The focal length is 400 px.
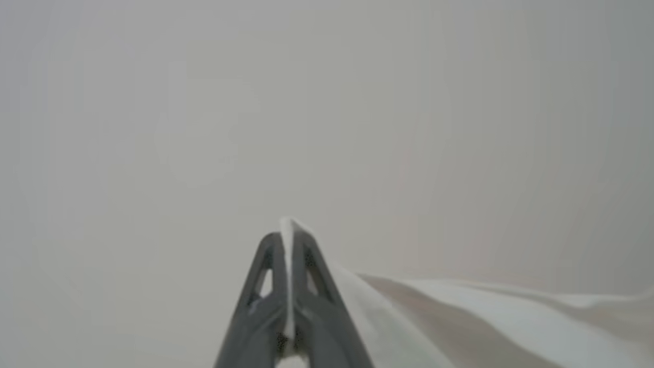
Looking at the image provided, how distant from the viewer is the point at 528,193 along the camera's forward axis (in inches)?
18.05

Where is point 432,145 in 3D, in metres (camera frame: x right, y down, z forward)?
(0.115, -0.043, 0.449)

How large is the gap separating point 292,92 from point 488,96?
8.60 inches

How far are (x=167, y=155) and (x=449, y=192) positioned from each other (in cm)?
30.8

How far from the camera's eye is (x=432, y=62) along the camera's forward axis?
45.2cm

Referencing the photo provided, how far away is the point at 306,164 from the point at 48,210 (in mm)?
270

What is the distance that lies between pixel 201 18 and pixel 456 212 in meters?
0.350

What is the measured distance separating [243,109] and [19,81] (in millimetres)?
231

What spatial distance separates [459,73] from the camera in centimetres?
45.5

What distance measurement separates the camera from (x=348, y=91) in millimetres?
437

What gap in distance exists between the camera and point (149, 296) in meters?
0.388

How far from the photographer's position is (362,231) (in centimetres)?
43.7

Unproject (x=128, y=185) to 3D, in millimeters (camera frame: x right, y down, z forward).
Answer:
(-204, 1, 385)

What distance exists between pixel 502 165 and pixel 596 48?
0.173 metres

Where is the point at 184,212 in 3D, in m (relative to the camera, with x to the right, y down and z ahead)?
(-0.149, 0.029, 0.398)

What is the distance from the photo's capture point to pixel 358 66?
0.440 m

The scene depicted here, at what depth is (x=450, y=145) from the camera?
45.2 cm

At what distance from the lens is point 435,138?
45.0 centimetres
